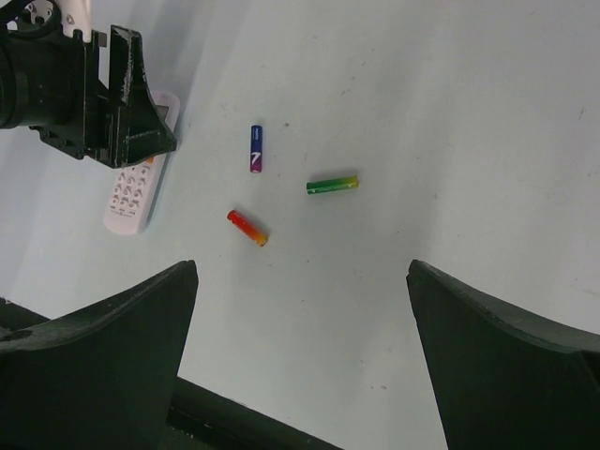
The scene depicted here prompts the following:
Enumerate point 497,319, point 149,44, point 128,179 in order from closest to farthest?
1. point 497,319
2. point 128,179
3. point 149,44

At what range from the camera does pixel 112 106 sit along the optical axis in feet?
0.87

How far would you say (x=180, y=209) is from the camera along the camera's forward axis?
0.35 m

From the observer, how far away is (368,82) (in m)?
0.31

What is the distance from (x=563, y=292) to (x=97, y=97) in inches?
13.98

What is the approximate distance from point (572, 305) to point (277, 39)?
327 millimetres

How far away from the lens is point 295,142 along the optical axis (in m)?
0.33

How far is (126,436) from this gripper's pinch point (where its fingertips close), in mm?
81

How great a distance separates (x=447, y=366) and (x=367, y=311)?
0.18 metres

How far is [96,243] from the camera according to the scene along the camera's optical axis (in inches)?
15.09

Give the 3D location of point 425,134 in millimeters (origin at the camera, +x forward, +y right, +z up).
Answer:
(293, 97, 75)

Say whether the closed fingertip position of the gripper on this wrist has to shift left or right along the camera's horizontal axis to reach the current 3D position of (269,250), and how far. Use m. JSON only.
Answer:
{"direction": "left", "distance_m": 0.029}

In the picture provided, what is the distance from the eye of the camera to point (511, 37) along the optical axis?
0.28m

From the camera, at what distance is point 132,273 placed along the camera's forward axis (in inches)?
14.32

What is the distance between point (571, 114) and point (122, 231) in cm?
38.7

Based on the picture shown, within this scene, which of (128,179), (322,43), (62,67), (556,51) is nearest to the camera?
(62,67)

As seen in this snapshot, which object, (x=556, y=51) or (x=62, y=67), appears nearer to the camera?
(x=62, y=67)

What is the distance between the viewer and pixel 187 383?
331 millimetres

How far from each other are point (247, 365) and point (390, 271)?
0.14m

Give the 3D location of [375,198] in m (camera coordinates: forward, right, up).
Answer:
(0.299, 0.058, 0.024)

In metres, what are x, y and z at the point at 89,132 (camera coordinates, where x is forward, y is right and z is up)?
(0.264, -0.156, 0.069)

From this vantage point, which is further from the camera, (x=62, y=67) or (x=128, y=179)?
(x=128, y=179)

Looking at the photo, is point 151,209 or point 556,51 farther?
point 151,209

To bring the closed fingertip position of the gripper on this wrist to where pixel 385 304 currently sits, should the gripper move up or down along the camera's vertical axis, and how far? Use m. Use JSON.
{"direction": "down", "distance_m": 0.043}

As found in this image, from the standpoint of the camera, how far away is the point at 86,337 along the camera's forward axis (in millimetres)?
75

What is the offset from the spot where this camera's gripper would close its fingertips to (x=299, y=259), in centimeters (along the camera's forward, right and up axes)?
(16.2, -0.3, -1.0)

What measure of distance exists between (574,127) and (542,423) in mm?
267
